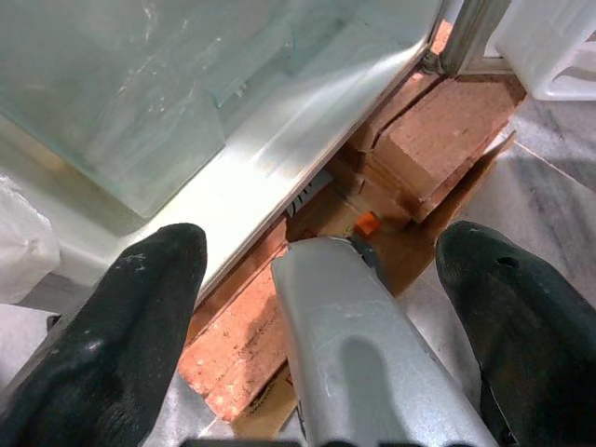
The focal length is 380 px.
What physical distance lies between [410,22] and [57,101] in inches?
13.88

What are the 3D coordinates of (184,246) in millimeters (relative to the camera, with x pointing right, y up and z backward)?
(-26, -5, -85)

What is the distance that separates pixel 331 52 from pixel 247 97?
4.16 inches

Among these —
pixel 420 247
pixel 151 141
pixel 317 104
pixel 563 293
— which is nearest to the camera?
pixel 563 293

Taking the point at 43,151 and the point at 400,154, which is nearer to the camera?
the point at 43,151

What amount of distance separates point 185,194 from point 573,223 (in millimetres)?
598

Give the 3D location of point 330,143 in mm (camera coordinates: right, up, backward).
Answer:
(30, 79, -378)

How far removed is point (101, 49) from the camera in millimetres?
220

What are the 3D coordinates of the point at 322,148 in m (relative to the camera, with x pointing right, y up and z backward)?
(0.022, 0.074, -0.376)

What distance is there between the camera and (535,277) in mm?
68

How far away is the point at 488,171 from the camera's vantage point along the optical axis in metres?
0.62

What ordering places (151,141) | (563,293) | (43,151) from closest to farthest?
(563,293)
(43,151)
(151,141)

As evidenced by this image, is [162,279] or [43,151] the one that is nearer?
[162,279]

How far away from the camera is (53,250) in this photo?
180 millimetres

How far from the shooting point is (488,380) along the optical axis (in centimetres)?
8.2

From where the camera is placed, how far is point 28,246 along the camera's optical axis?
162mm

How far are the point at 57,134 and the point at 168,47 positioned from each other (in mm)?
92

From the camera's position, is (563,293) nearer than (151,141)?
Yes

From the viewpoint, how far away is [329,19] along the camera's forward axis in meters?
0.41

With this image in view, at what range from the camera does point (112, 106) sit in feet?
0.83

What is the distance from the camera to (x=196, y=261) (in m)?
0.09

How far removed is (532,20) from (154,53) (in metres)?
0.33

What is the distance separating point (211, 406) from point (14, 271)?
11.27 inches
